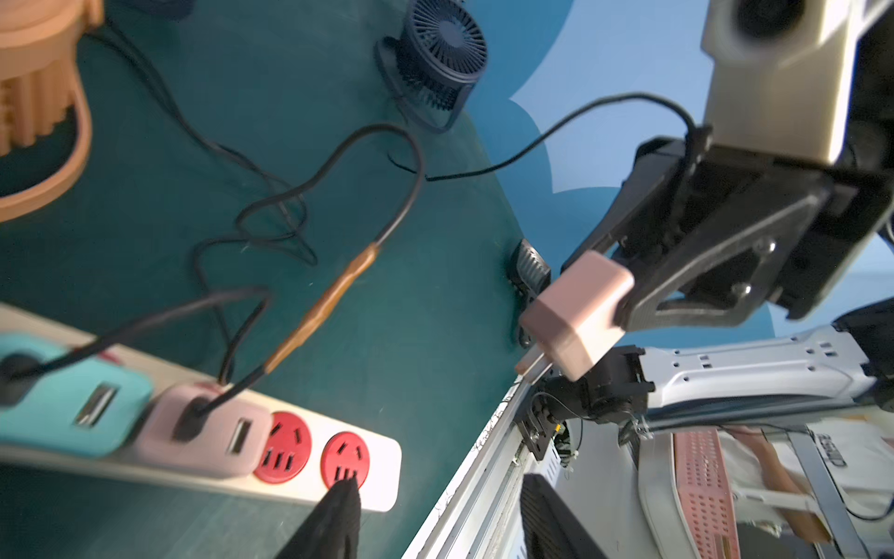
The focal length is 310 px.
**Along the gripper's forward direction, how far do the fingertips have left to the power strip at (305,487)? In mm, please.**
Approx. 51 millimeters.

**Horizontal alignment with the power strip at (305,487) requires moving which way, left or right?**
That's left.

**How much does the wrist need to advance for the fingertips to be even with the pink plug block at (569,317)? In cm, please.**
4.3 centimeters from the fingertips.

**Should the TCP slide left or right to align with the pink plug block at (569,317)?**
The pink plug block at (569,317)? right.

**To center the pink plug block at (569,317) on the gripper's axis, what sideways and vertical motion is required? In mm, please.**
Move 50 millimeters to the right and 27 millimeters up.

